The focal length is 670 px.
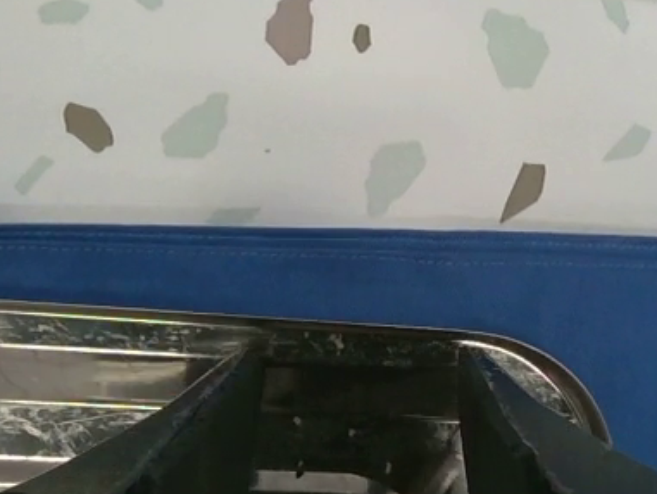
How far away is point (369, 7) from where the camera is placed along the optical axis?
0.18 m

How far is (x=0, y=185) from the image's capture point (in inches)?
6.60

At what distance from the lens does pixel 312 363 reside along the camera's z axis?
15.8 centimetres

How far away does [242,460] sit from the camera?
12.6 cm

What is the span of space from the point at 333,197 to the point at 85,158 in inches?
2.39

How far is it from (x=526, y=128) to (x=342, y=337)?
7.4cm

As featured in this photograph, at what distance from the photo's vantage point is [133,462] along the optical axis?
0.290ft

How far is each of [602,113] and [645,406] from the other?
0.255ft

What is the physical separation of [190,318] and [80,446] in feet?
0.12

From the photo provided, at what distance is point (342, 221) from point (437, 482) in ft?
0.22

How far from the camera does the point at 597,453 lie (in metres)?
0.09

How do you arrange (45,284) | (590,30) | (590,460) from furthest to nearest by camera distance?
(590,30) → (45,284) → (590,460)

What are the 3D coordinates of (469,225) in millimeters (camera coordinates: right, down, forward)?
(36, -6, 171)

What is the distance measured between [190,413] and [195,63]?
3.88 inches

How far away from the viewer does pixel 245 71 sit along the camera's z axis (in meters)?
0.17

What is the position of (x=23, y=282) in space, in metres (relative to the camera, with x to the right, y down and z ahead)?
(-0.067, 0.008, 0.156)

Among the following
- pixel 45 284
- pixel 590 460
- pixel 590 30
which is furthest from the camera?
pixel 590 30

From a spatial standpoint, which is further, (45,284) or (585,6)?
(585,6)

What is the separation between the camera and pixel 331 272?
16.0 cm

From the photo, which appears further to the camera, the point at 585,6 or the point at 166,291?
the point at 585,6

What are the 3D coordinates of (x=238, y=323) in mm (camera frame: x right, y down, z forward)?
(-20, 18, 157)

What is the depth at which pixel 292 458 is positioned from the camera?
15.8 cm

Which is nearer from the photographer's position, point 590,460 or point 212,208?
point 590,460
